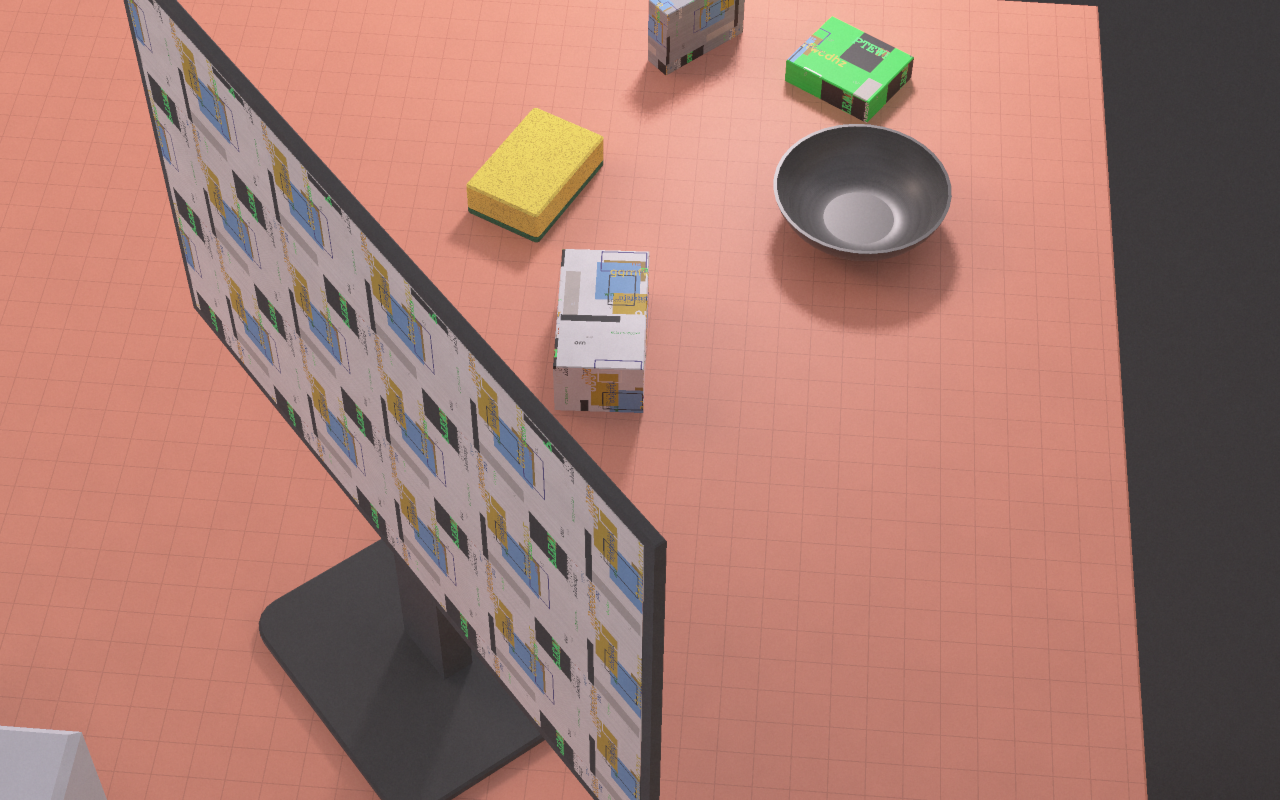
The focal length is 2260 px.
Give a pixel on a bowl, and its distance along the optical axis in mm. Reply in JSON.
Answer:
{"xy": [862, 191], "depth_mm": 2012}

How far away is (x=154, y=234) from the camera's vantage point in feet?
6.496

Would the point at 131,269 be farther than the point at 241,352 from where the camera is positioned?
Yes

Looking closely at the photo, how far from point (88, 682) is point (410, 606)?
0.832ft

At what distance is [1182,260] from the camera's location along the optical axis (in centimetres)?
308.2

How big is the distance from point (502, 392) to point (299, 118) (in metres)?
0.892

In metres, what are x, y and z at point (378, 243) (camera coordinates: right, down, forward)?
(-0.150, -0.090, 1.302)

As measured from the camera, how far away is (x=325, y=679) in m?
1.691

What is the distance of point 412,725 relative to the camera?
1.668 meters

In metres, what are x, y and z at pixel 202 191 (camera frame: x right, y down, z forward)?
(-0.301, -0.144, 1.558)

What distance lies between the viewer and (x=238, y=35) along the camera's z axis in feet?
7.011

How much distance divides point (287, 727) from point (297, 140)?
20.42 inches

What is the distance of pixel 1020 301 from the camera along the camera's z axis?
1.939m

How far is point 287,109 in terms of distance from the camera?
2.076 m

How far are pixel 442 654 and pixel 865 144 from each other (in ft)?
2.112

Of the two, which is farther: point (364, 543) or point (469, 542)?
point (364, 543)

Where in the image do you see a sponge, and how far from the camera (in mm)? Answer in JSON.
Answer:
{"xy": [535, 174], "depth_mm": 1979}

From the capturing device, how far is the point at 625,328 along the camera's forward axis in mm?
1842

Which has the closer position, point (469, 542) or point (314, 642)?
point (469, 542)
